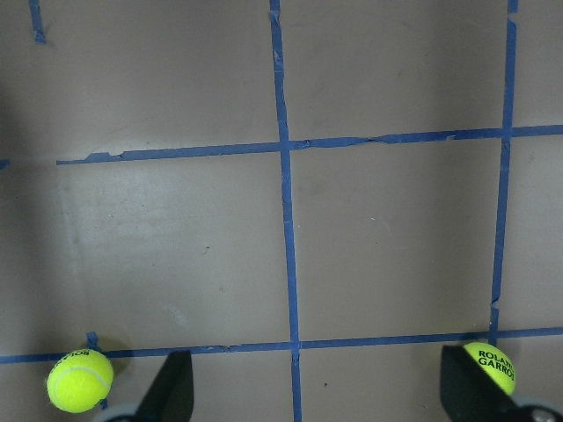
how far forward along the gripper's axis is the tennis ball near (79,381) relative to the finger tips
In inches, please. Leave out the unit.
10.5
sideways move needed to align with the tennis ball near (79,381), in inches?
left by 9.2
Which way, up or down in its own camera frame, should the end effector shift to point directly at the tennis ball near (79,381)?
down
